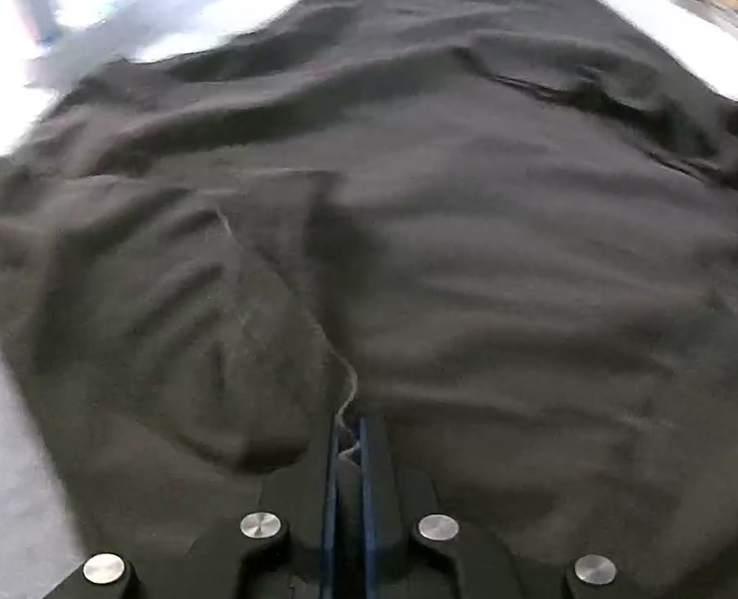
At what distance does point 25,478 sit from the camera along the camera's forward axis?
0.13m

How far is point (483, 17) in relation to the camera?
0.913 ft

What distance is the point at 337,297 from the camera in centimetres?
17.0

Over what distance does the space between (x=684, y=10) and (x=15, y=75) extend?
56.2cm

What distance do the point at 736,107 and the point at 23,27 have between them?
0.45 m

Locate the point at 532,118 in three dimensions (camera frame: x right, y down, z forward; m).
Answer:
(0.083, -0.090, 0.231)

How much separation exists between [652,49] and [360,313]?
273 mm

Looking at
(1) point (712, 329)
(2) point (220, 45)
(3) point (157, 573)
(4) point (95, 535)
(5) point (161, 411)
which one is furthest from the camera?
(2) point (220, 45)

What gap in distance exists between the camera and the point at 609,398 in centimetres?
14.6

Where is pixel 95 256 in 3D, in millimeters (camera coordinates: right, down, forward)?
(-105, -17, 172)

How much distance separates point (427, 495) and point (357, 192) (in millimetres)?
140

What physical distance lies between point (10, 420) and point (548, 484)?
0.593ft

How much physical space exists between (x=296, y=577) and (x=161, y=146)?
20.2 centimetres

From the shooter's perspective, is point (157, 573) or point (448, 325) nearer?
point (157, 573)

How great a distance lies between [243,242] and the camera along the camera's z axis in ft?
0.59

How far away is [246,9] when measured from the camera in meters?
0.31

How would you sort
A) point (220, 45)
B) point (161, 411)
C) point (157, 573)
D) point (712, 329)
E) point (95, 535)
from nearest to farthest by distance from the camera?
point (157, 573) < point (95, 535) < point (161, 411) < point (712, 329) < point (220, 45)

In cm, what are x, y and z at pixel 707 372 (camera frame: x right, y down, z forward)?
(12.3, 2.6, 15.1)

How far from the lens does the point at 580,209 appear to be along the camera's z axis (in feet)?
0.64

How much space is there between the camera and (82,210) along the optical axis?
18.4 centimetres

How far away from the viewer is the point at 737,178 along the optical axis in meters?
0.20

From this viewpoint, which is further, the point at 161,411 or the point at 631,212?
the point at 631,212
